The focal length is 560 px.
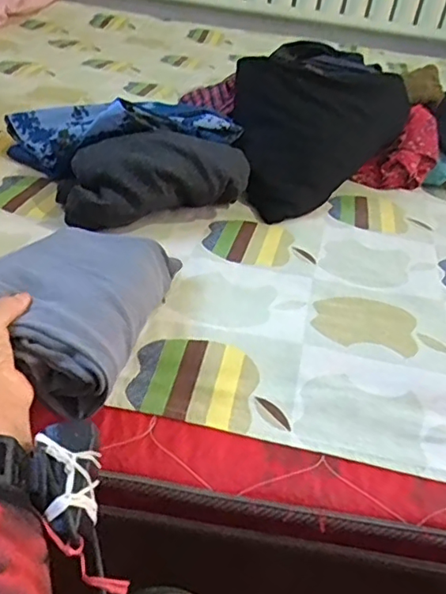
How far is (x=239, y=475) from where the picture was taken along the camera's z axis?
0.47 meters

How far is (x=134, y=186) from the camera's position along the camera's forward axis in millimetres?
715

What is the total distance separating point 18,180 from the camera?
2.713 feet

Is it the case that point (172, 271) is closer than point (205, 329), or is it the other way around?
point (205, 329)

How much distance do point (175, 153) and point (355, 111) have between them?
0.32 metres

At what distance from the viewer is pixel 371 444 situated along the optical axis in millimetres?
505

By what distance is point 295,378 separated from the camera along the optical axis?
0.55 meters

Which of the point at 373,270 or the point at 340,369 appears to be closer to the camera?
the point at 340,369

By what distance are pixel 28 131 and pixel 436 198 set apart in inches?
26.84

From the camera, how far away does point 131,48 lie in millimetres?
1550

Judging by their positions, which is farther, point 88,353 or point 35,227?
point 35,227

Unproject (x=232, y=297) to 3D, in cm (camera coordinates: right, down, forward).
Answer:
(1.1, 0.0, 65.7)

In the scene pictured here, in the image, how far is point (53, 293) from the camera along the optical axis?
1.562ft

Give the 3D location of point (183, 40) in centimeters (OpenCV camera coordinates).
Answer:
(-12.6, -80.7, 170.5)

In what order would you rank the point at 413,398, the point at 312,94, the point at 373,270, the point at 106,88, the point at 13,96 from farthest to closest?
the point at 106,88
the point at 13,96
the point at 312,94
the point at 373,270
the point at 413,398

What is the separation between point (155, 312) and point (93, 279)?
0.13 m

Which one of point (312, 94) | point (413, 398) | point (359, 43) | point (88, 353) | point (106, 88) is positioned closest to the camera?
point (88, 353)

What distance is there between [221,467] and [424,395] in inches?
8.41

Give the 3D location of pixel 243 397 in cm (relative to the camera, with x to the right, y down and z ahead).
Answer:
(2.0, 9.5, 53.5)

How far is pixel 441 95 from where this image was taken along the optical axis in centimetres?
100.8

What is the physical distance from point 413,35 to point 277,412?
127.7cm

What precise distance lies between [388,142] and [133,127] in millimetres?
433

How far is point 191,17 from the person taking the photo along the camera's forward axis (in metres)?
1.93
